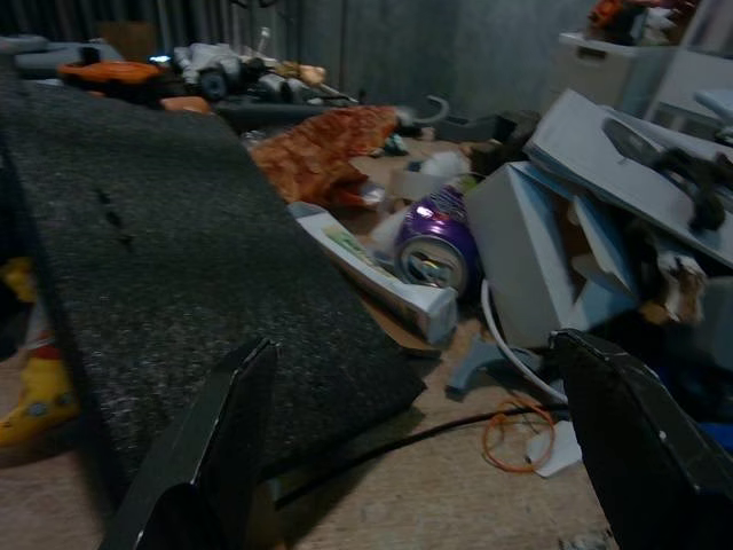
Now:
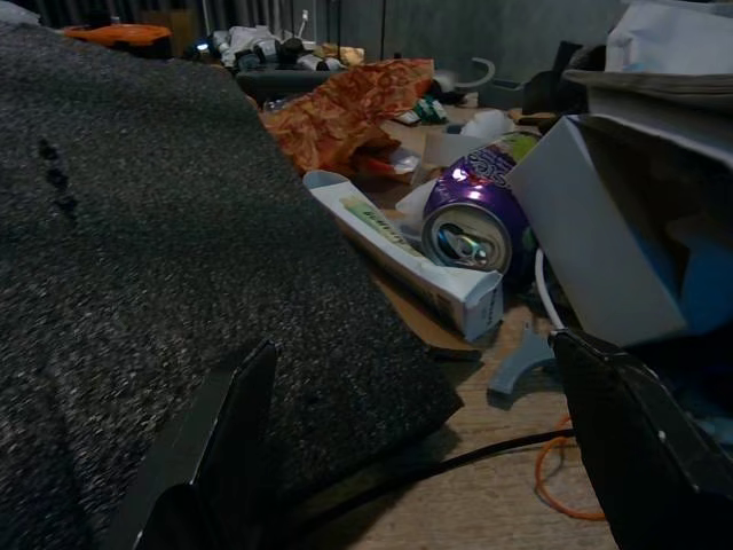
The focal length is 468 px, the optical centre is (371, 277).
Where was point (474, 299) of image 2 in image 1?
[435, 310]
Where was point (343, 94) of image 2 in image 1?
[318, 134]
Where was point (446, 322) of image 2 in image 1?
[412, 329]
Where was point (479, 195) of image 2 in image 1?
[440, 229]
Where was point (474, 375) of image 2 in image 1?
[435, 370]
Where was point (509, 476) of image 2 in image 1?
[461, 441]
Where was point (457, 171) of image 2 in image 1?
[421, 208]
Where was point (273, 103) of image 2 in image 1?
[249, 133]
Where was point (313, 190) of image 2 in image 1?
[300, 221]
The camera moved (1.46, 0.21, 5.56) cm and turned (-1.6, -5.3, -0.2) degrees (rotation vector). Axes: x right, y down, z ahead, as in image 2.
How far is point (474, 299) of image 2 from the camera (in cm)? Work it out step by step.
Match in image 1: (435, 310)
Lens distortion: small
Corrected for the turn = (435, 310) rotated by (1.6, 5.3, 0.2) degrees = (480, 298)
Parallax in x = 480 − 474 = 6 px, too small to triangulate
Depth ≈ 20.9 cm
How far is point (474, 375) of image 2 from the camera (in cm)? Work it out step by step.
Match in image 1: (435, 370)
Lens distortion: small
Corrected for the turn = (435, 370) rotated by (1.6, 5.3, 0.2) degrees = (479, 358)
Parallax in y = 358 − 375 = -17 px
Pixels from centre = 358 − 277 = 81 px
Depth = (focal length × move down − pixels from centre × move ahead) / parallax = (468 × 0.21 − 81 × 5.56) / (-17) = (98.28 − 450.36) / (-17) = -352.08 / (-17) = 20.7 cm
